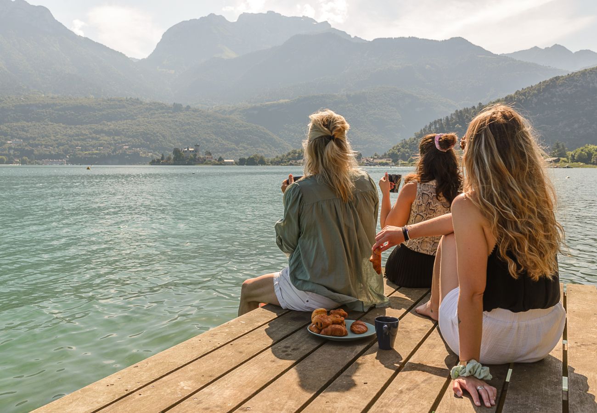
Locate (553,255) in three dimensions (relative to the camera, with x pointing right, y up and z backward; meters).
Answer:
(1.35, -0.26, -2.55)

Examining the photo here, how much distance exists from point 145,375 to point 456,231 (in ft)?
6.48

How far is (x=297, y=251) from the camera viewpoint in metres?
4.02

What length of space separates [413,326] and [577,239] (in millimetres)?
13016

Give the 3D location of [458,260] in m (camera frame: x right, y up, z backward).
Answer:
(0.82, -0.28, -2.47)

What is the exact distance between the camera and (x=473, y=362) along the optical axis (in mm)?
2531

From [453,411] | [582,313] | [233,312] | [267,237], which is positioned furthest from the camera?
[267,237]

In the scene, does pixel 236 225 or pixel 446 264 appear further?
pixel 236 225

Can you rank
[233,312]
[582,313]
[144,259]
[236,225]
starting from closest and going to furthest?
[582,313] → [233,312] → [144,259] → [236,225]

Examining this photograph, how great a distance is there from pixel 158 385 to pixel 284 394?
735 mm

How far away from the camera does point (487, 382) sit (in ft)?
8.66

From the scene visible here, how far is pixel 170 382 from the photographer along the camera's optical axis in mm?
2760

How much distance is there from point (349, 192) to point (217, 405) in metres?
2.01

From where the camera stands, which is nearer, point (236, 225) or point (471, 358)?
point (471, 358)

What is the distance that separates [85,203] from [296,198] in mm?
26892

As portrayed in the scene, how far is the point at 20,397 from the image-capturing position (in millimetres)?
4742

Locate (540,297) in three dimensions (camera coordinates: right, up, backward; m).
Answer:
(1.29, -0.48, -2.57)

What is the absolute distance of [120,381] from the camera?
2.81 m

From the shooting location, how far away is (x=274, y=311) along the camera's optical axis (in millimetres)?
4105

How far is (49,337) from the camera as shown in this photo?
20.9 feet

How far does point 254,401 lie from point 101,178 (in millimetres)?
70346

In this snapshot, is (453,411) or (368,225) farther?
(368,225)

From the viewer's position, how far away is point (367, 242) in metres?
4.10
